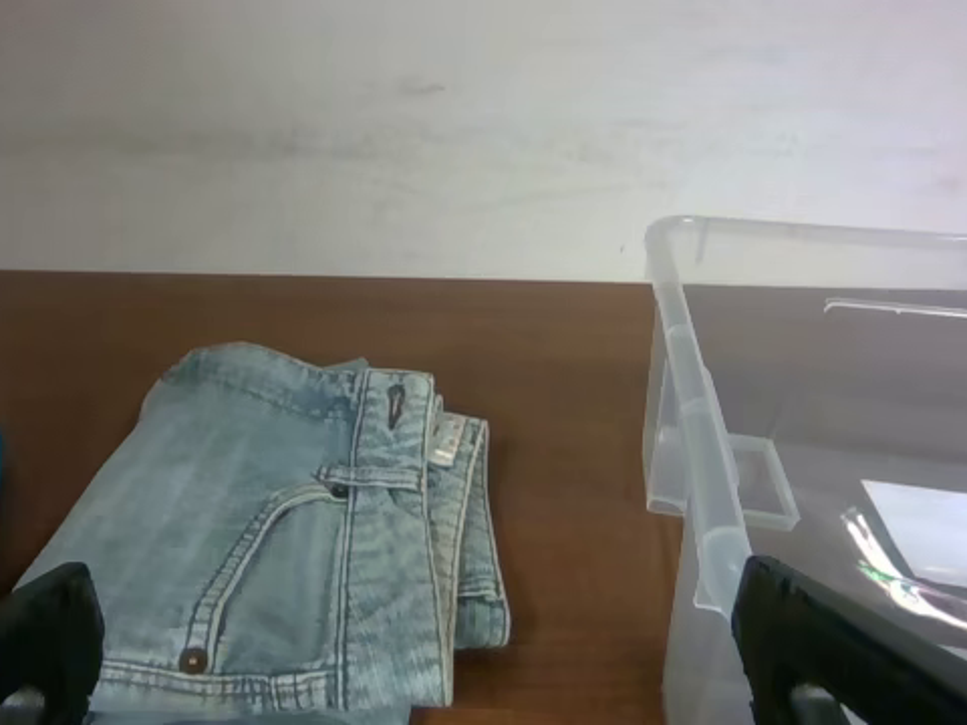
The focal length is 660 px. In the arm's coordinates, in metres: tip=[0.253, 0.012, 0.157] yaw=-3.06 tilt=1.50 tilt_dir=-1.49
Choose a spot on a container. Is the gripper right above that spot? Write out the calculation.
Container: pixel (857, 405)
Where the gripper would land: below the picture
Gap right in the picture ≈ 0.257 m
Gap up in the picture ≈ 0.256 m
Picture right, in the arm's axes = (cos(yaw), sin(yaw)) = (cos(-3.06), sin(-3.06)) = (-0.997, -0.082)
Picture up, in the arm's axes = (-sin(yaw), cos(yaw)) = (0.082, -0.997)
Move = gap right × picture right + gap up × picture up = 0.257 × (-0.997, -0.082) + 0.256 × (0.082, -0.997) = (-0.235, -0.276) m
Target = tip + move = (0.253, 0.012) + (-0.235, -0.276) = (0.018, -0.264) m
Distance to move = √((-0.235)² + (-0.276)²) = 0.362 m
Lined up (within 0.02 m)? 0.362 ≥ 0.02, so no
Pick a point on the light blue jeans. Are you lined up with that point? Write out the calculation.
Light blue jeans: pixel (281, 536)
Where the gripper would land: below the picture
Gap right in the picture ≈ -0.064 m
Gap up in the picture ≈ 0.151 m
Picture right, in the arm's axes = (cos(yaw), sin(yaw)) = (cos(-3.06), sin(-3.06)) = (-0.997, -0.082)
Picture up, in the arm's axes = (-sin(yaw), cos(yaw)) = (0.082, -0.997)
Move = gap right × picture right + gap up × picture up = -0.064 × (-0.997, -0.082) + 0.151 × (0.082, -0.997) = (0.076, -0.145) m
Target = tip + move = (0.253, 0.012) + (0.076, -0.145) = (0.329, -0.133) m
Distance to move = √(0.076² + (-0.145)²) = 0.164 m
Lined up (within 0.02 m)? 0.164 ≥ 0.02, so no
